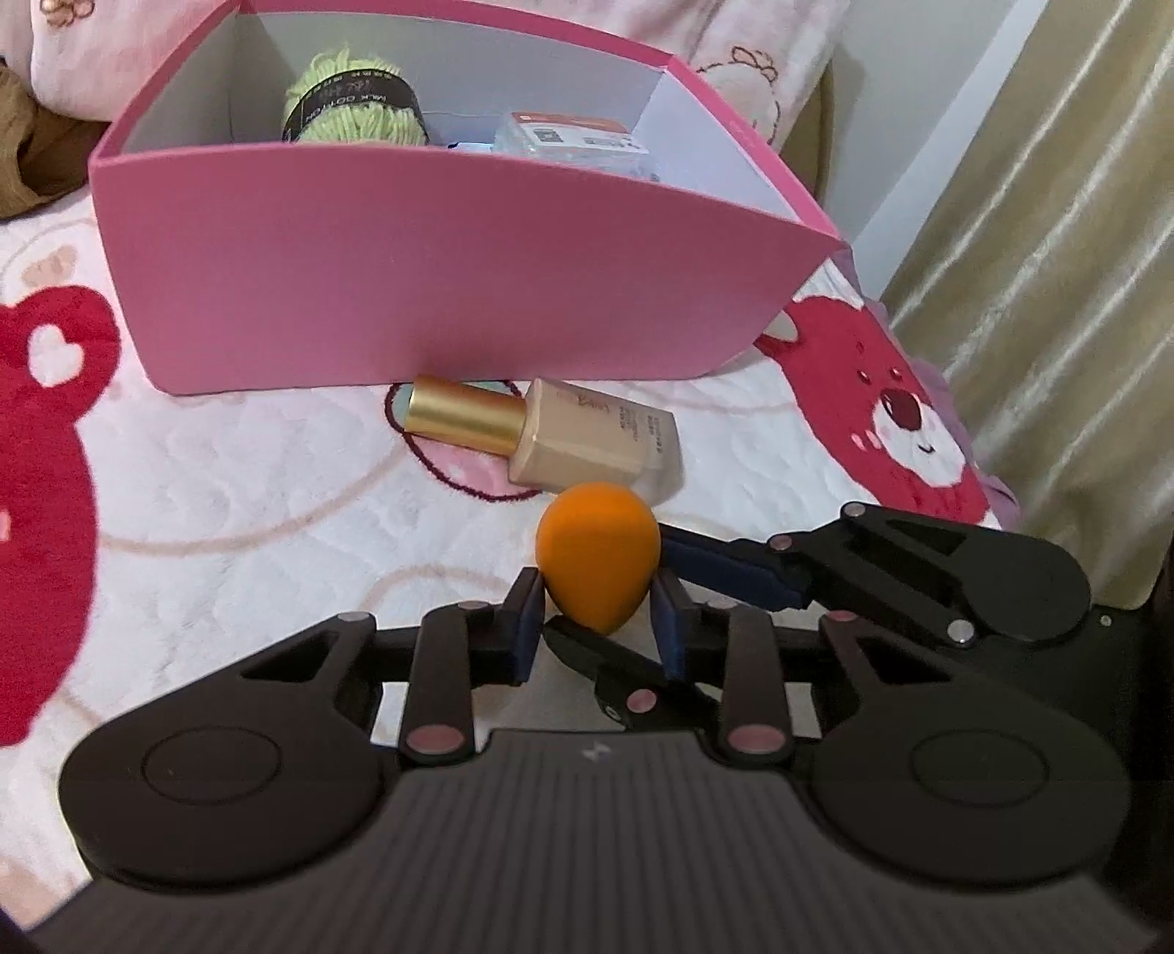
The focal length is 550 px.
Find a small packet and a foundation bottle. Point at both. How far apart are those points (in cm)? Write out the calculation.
Small packet: at (569, 140), depth: about 27.5 cm
Foundation bottle: at (580, 441), depth: about 20.4 cm
Offset in the image plane: about 17.4 cm
Depth offset = 27.5 - 20.4 = 7.1 cm
Straight-line distance = sqrt(offset in the image plane^2 + depth offset^2) = sqrt(17.4^2 + 7.1^2) = 18.8 cm
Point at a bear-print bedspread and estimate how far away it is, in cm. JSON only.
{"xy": [243, 478], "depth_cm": 16.8}
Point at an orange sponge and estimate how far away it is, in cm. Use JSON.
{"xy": [596, 566], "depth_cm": 15.0}
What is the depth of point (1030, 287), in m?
0.50
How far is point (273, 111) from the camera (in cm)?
23.9
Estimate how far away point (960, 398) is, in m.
0.62
